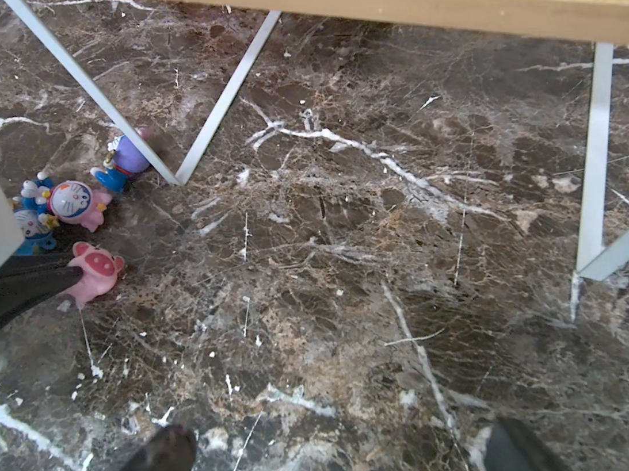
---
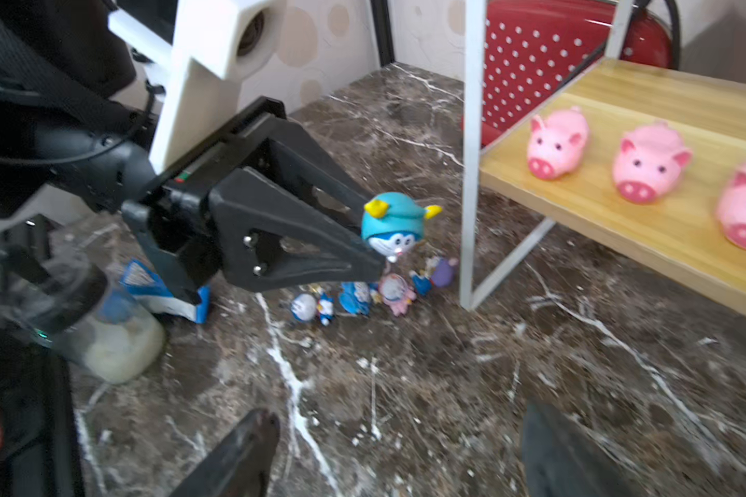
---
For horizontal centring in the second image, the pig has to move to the left.
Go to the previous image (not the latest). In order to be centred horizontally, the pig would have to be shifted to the right.
